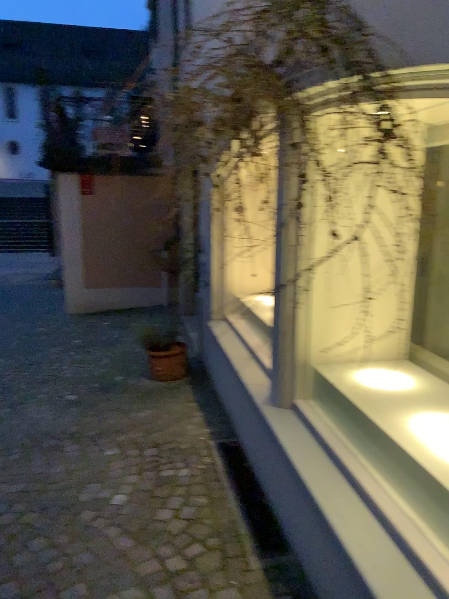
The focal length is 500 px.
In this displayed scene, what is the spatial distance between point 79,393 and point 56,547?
211 cm

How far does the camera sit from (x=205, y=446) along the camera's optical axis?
9.80ft

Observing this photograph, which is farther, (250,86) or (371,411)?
(371,411)

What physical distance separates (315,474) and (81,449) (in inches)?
70.9

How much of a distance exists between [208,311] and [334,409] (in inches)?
83.2

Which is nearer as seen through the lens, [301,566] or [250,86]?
[250,86]

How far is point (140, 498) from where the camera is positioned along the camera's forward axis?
2.45 metres

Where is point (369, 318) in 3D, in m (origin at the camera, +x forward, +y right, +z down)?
(2.34, 0.69, 0.12)

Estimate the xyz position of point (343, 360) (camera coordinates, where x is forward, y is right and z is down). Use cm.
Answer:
(232, 56, 32)

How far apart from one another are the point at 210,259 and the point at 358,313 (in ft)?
5.64

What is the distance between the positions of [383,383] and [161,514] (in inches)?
46.5

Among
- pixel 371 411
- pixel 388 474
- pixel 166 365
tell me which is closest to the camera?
pixel 388 474

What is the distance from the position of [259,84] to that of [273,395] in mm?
1377

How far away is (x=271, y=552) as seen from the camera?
2010 millimetres

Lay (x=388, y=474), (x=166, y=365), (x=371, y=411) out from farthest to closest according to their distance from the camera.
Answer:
(x=166, y=365), (x=371, y=411), (x=388, y=474)

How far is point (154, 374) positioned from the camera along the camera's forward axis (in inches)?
169

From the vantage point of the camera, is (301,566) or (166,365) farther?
(166,365)

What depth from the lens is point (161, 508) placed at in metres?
2.36

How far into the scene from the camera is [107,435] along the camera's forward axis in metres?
3.26

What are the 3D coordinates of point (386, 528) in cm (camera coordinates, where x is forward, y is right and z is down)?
(141, 46, 67)

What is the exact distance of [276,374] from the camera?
231cm

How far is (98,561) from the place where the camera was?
203 cm

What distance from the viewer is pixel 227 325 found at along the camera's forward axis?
354 cm
